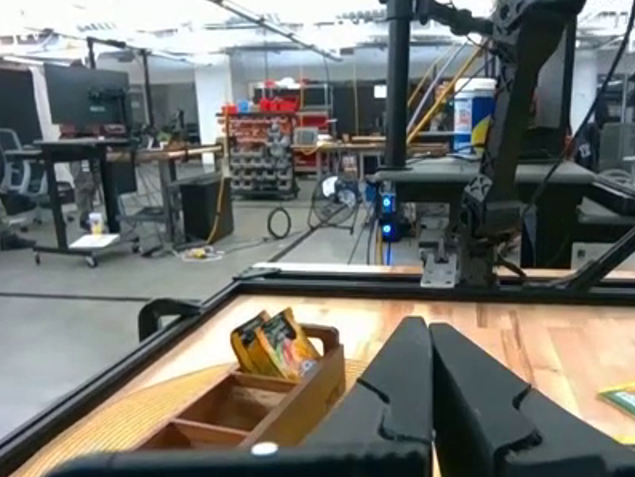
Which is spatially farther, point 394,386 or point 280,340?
point 280,340

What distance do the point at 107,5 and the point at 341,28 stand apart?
2.008 m

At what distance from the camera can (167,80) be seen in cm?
493.0

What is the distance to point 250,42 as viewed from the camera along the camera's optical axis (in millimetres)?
4783

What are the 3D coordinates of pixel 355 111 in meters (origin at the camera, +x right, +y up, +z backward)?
(0.351, 1.114, -4.579)

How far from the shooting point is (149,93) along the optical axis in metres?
4.937

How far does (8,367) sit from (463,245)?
225.9 cm

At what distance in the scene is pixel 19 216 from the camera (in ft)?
14.191

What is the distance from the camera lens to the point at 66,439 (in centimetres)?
46.2

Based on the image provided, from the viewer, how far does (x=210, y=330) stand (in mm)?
659

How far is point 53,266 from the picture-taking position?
12.103 ft

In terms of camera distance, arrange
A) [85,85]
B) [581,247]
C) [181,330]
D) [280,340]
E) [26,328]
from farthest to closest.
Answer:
[85,85] > [26,328] > [581,247] > [181,330] > [280,340]

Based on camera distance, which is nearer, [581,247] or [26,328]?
[581,247]

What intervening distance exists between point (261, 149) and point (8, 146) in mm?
1880

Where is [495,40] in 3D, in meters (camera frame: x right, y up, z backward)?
(0.215, 0.239, -0.608)

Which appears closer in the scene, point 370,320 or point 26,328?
point 370,320

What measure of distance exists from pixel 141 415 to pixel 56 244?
12.989ft

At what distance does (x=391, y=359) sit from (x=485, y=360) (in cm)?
1.5

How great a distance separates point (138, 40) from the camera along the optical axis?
15.975ft

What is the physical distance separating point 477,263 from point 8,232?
4.223m

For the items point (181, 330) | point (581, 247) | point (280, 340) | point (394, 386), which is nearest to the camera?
point (394, 386)

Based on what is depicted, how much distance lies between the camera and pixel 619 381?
1.570 ft

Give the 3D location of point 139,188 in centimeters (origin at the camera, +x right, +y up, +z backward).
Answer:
(-146.5, 41.8, -458.7)
